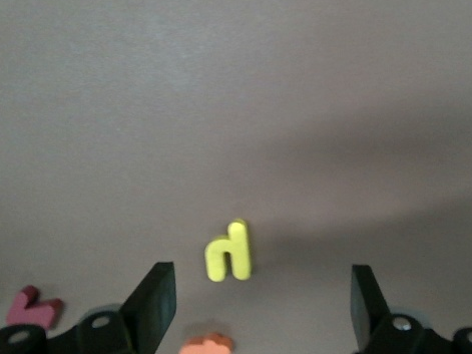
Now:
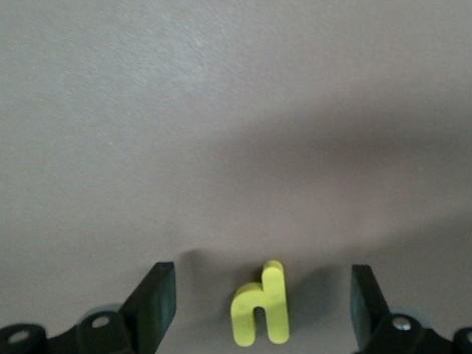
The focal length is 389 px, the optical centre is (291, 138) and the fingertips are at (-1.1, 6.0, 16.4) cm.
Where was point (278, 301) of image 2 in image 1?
[242, 248]
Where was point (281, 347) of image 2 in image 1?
[243, 282]
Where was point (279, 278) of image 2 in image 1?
[242, 231]
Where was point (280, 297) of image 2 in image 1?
[243, 245]
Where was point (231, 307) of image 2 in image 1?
[206, 251]
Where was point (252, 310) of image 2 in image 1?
[221, 254]
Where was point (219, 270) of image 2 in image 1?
[198, 224]
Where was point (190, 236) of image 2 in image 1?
[177, 198]
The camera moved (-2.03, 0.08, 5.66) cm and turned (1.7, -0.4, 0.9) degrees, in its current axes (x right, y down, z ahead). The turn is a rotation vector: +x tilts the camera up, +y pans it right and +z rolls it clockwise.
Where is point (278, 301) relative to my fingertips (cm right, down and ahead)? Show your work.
In image 1: (242, 248)
Lens distortion: small
Corrected for the turn = (242, 248) rotated by (-1.7, 0.4, -0.9) degrees = (246, 261)
Shift in y = 261 - 301 = -40 px
Pixels from centre = 261 - 138 = 123 px
Depth = (focal length * move down - pixels from centre * move ahead) / shift = (389 * 0.08 - 123 * 5.66) / (-40) = (31.12 - 696.18) / (-40) = -665.06 / (-40) = 16.6 cm
Right of the camera = (x - centre x) * depth / focal length = (278 - 291) * 16.6 / 389 = -0.6 cm
Down from the camera = (y - centre y) * depth / focal length = (301 - 138) * 16.6 / 389 = 7.0 cm
Offset = (right, down, depth) - fingertips = (-0.6, 7.0, 16.6) - (-1.1, 6.0, 16.4) = (0.5, 1.0, 0.2) cm
If I closed now, would that point be between the fingertips? maybe
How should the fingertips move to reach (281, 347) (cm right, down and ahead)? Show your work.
In image 1: (243, 282)
Lens distortion: small
Corrected for the turn = (243, 282) rotated by (-1.7, 0.4, -0.9) degrees = (248, 296)
Shift in y = 296 - 347 = -51 px
Pixels from centre = 296 - 138 = 158 px
Depth = (focal length * move down - pixels from centre * move ahead) / shift = (389 * 0.08 - 158 * 5.66) / (-51) = (31.12 - 894.28) / (-51) = -863.16 / (-51) = 16.9 cm
Right of the camera = (x - centre x) * depth / focal length = (281 - 291) * 16.9 / 389 = -0.4 cm
Down from the camera = (y - centre y) * depth / focal length = (347 - 138) * 16.9 / 389 = 9.1 cm
Offset = (right, down, depth) - fingertips = (-0.4, 9.1, 16.9) - (-1.1, 6.0, 16.4) = (0.7, 3.1, 0.5) cm
If I closed now, would that point be between the fingertips? no
